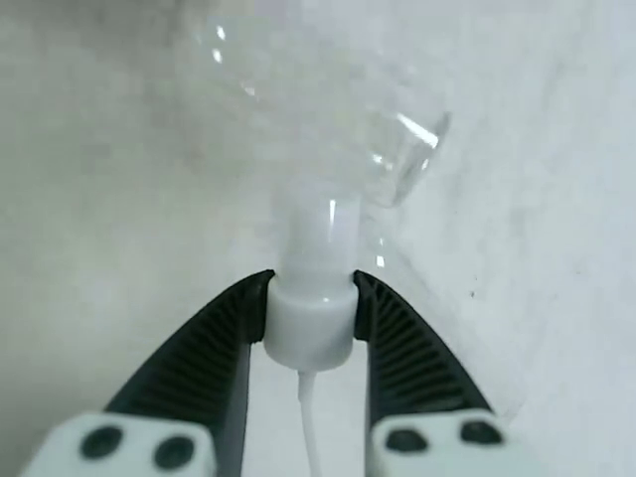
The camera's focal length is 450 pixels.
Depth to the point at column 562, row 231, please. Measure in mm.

about 187 millimeters

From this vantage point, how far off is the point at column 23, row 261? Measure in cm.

about 17.5 centimeters

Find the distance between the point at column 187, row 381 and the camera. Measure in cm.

about 9.1 centimeters

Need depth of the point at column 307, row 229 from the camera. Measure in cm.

about 12.3 centimeters

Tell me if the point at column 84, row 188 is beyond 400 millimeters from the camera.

no

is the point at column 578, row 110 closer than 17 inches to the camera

yes

